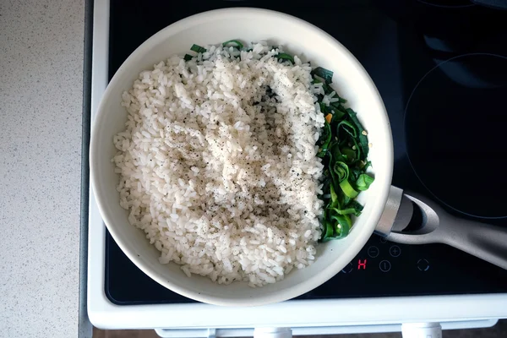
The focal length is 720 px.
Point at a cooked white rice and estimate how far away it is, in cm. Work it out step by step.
Position in the image: (225, 163)
Edges: (203, 53), (250, 285)
Apparent size = √((250 − 203)² + (285 − 53)²) = 237 px
True size ≈ 21.5 cm
Depth = focal length × true size / apparent size = 720 × 21.5 / 237 = 65.3 cm
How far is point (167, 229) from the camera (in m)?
0.647
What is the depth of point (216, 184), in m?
0.649
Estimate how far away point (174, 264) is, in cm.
65.0
